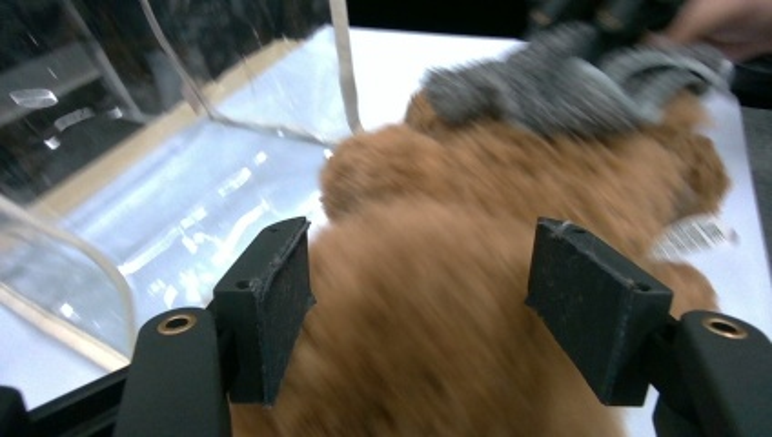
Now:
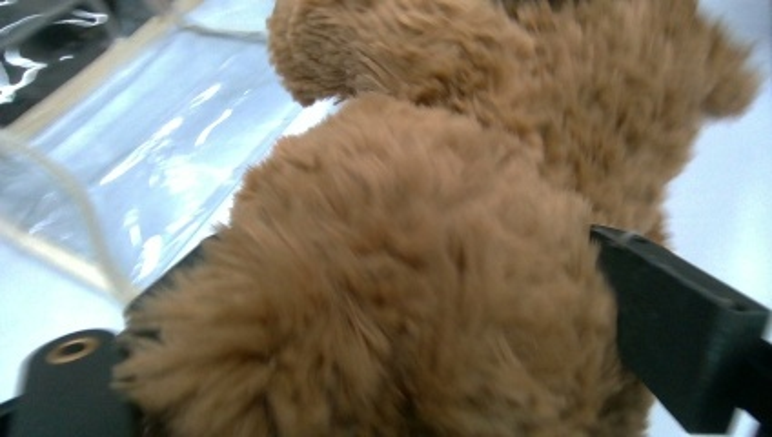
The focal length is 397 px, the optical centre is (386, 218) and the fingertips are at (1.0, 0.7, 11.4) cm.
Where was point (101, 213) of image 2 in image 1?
[134, 291]
